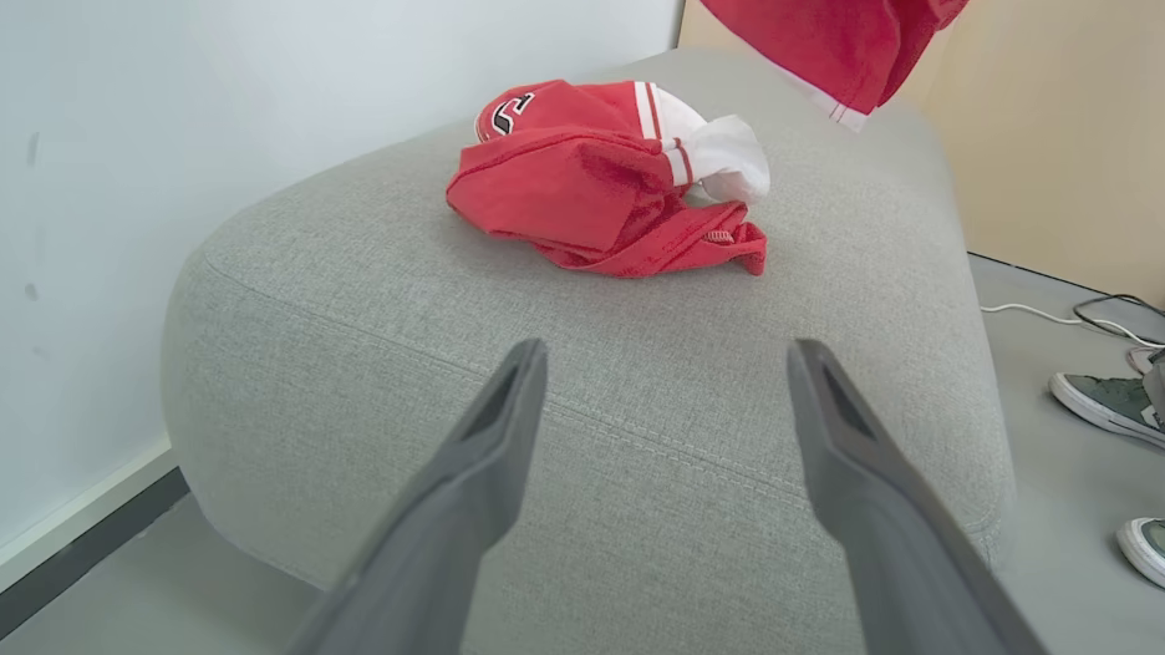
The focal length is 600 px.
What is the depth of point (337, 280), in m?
0.339
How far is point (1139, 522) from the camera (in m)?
0.729
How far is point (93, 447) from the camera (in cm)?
45.2
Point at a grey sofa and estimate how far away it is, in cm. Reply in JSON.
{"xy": [612, 462], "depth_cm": 30.7}
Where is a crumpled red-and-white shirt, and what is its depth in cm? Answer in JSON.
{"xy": [595, 187], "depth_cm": 33.9}
